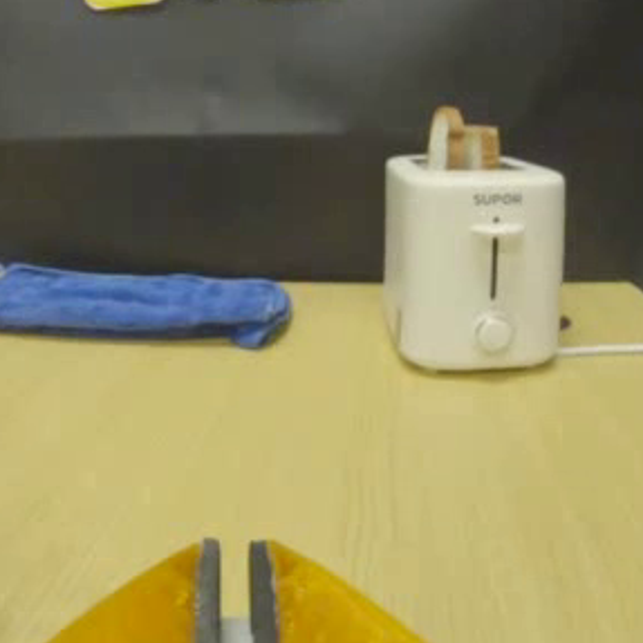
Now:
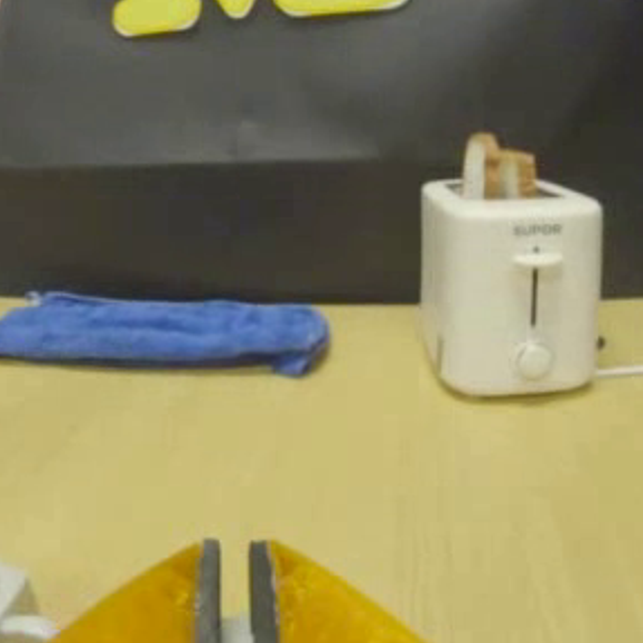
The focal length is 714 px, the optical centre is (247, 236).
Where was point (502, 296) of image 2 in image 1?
[462, 268]
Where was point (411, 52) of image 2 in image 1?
[378, 28]
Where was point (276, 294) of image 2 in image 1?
[240, 269]
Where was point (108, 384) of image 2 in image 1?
[62, 353]
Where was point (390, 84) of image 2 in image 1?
[357, 59]
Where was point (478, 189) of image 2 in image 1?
[442, 161]
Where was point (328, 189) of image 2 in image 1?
[292, 163]
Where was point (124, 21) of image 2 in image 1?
out of view
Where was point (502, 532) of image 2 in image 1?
[452, 502]
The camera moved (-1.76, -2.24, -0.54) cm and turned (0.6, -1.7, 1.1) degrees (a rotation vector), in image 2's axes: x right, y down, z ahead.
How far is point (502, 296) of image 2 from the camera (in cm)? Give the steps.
In image 1: (462, 268)
Lens distortion: too large to triangulate
Estimated depth ≈ 49.2 cm
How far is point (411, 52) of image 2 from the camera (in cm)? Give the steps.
In image 1: (378, 28)
Lens distortion: too large to triangulate
Estimated depth ≈ 69.7 cm
